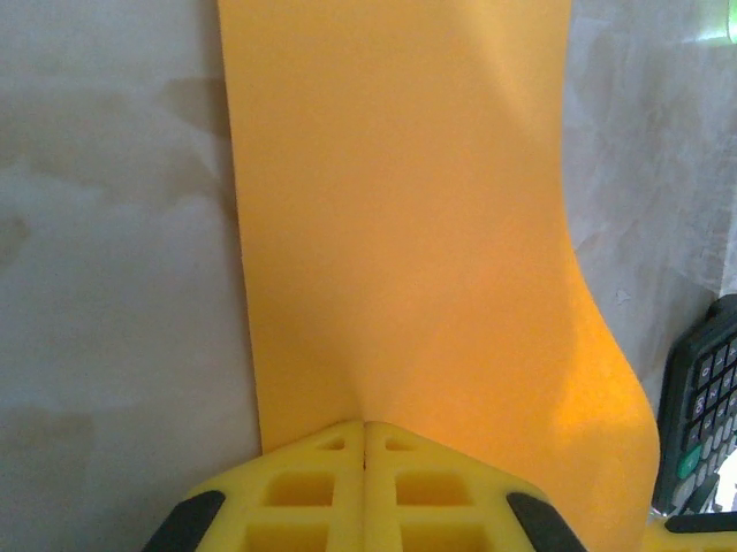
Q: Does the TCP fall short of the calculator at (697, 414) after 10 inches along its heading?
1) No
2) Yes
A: 1) No
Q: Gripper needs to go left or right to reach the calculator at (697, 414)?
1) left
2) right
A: 2) right
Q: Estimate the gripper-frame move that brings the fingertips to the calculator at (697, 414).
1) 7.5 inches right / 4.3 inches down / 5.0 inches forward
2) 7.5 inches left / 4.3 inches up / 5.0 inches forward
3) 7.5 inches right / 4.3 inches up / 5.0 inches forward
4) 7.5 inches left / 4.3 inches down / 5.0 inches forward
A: 1) 7.5 inches right / 4.3 inches down / 5.0 inches forward
